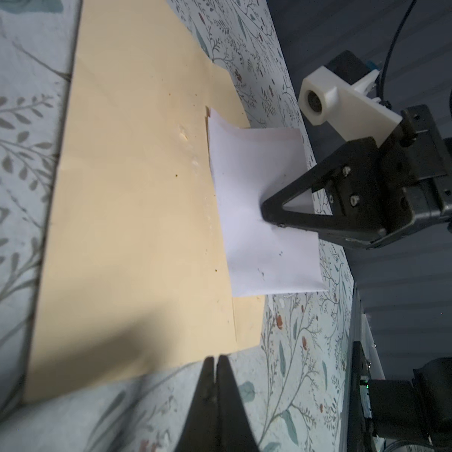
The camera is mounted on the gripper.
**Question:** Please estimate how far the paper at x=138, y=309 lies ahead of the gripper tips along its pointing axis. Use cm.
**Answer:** The axial distance from the jaws to the paper at x=138, y=309 is 1.7 cm.

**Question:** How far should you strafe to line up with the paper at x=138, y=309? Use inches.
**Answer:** Relative to the jaws, the side-to-side position of the paper at x=138, y=309 is 1.2 in to the left.

